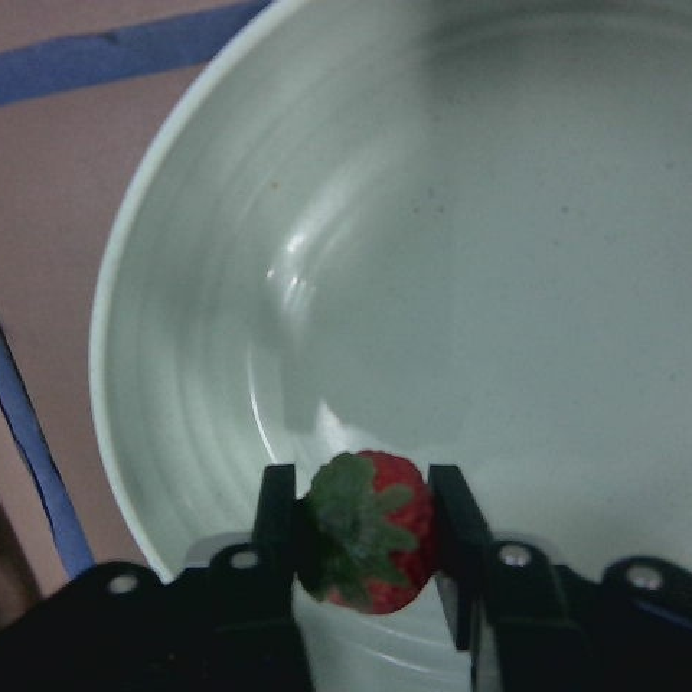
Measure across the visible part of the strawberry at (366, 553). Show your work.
Physical size ≈ 3.1 cm
Opposite edges: (366, 450), (366, 611)
Size in pixels = 611 - 450 = 161 px
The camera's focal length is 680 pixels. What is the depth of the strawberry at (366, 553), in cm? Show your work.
Distance = focal length × physical size / size in pixels = 680 × 3.1 / 161 = 13.1 cm
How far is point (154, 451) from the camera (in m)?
0.16
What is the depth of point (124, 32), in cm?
13.7
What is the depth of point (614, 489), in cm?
16.9
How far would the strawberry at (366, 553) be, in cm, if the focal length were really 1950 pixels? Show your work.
Distance = focal length × physical size / size in pixels = 1950 × 3.1 / 161 = 37.5 cm
